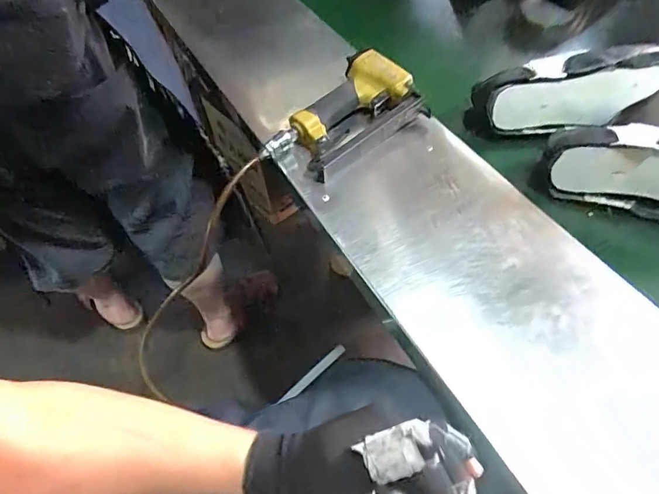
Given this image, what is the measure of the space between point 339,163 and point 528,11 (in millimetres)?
602

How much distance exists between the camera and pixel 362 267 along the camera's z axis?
0.509 m

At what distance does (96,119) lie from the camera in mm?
640

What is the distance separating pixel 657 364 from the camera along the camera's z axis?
42.5 cm

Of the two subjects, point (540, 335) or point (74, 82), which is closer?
point (540, 335)

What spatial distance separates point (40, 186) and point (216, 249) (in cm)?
32.8

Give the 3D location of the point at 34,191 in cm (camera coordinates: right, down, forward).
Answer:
(-47.2, -8.9, 74.3)

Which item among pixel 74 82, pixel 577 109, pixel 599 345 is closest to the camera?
pixel 599 345

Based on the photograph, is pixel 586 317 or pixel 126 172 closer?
pixel 586 317

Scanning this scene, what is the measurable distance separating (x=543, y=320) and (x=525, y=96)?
1.048 ft

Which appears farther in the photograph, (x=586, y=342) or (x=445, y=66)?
(x=445, y=66)

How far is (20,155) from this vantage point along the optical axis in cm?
67.7

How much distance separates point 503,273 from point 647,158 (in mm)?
215

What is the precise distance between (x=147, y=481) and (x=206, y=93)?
519 millimetres

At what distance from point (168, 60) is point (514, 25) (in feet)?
2.212

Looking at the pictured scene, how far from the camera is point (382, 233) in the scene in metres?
0.532

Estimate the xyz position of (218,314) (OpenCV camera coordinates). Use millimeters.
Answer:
(-279, 169, 1160)

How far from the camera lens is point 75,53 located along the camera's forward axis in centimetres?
53.4

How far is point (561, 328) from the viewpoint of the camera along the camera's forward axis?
1.481 ft

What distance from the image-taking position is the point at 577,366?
0.437 metres

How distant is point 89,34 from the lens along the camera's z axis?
0.536 metres

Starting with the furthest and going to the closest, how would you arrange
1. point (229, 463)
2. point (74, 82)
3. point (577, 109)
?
point (577, 109) > point (74, 82) > point (229, 463)

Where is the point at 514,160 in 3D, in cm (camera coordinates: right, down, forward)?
(25.8, -12.1, 64.8)
